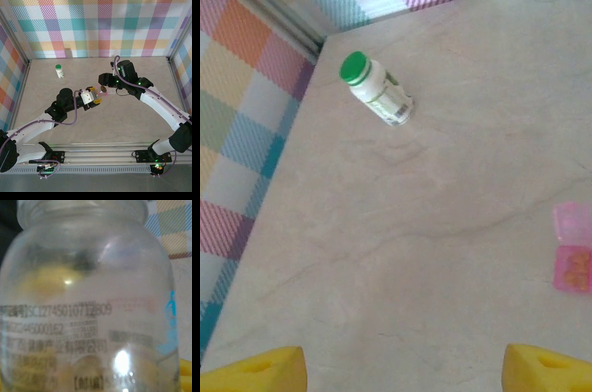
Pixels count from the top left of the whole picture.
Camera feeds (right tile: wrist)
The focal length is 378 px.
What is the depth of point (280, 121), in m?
0.760
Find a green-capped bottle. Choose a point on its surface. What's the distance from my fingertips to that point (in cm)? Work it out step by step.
Where the fingertips would meet: at (401, 365), depth ≈ 9.3 cm
Green-capped bottle: at (378, 89), depth ≈ 46.4 cm
Forward = object depth − fingertip depth = 46.4 − 9.3 = 37.1 cm
Right of the fingertips ≈ -2.3 cm
Down from the fingertips ≈ -20.0 cm
Total distance = √(forward² + right² + down²) = √(37.1² + (-2.3)² + (-20.0)²) = 42.2 cm
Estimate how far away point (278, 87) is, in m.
0.746
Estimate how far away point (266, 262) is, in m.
0.607
